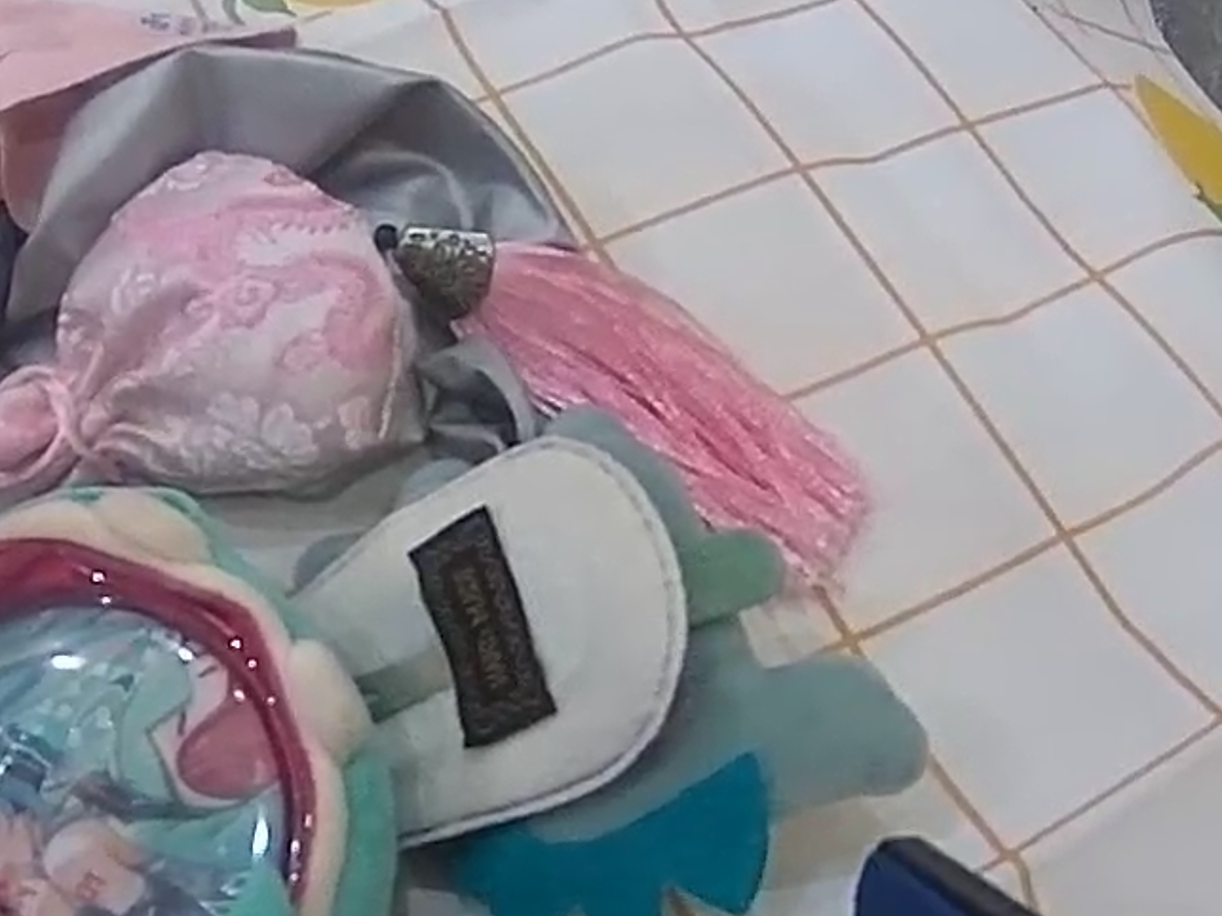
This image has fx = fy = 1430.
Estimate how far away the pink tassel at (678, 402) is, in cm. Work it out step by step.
Actual span ≈ 7.6 cm
Endpoints: (495, 275), (862, 529)
Apparent span = √((862 - 495)² + (529 - 275)²) = 446 px
Depth = focal length · actual span / apparent span = 1430 · 7.6 / 446 = 24.4 cm
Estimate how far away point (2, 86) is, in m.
0.25
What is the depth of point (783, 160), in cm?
28.6
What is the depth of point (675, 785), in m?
0.19
